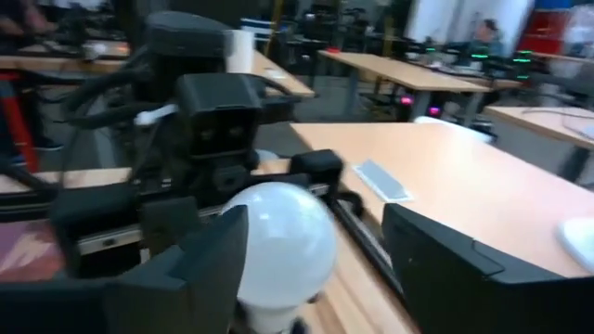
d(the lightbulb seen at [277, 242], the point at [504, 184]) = 92 centimeters
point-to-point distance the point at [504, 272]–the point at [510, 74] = 341 centimeters
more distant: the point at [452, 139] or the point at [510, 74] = the point at [510, 74]
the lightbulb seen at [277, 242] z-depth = 13 centimeters
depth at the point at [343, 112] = 352 centimeters
